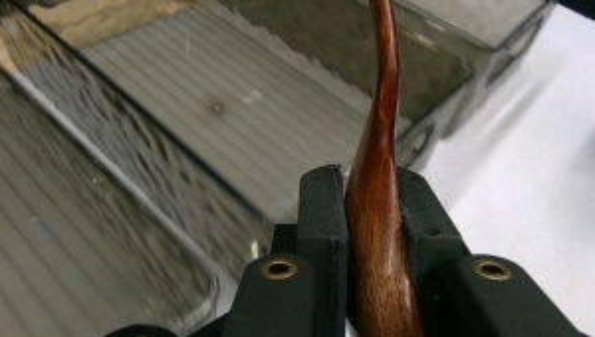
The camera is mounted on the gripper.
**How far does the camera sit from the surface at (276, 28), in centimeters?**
34.2cm

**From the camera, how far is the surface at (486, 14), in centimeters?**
37.8cm

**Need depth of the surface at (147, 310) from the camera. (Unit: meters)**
0.205m

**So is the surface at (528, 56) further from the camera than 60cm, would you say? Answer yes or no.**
no

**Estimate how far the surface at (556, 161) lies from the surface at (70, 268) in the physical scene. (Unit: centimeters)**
31.9cm

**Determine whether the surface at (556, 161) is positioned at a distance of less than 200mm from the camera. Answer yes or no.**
no

